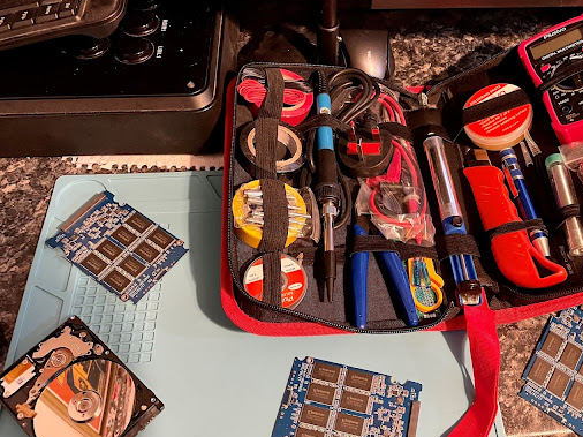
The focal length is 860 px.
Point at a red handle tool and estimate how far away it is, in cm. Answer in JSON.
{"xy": [510, 242], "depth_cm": 71.8}
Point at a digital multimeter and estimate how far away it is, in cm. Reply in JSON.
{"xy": [582, 88], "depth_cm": 76.8}
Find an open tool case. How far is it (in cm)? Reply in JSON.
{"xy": [477, 242], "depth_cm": 74.8}
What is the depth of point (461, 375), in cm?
72.4
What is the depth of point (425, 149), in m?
0.786
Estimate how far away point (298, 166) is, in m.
0.740
